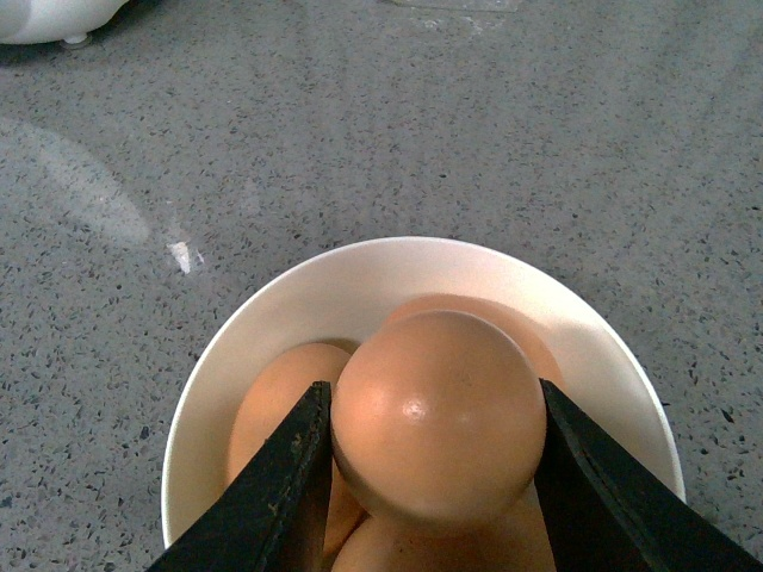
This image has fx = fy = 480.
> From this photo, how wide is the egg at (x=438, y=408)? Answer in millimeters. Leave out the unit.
38
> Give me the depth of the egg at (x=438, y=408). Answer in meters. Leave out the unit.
0.077
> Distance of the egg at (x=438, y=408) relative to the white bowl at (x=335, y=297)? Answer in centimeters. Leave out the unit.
6.9
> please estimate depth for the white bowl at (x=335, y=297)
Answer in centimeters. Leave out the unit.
14.0
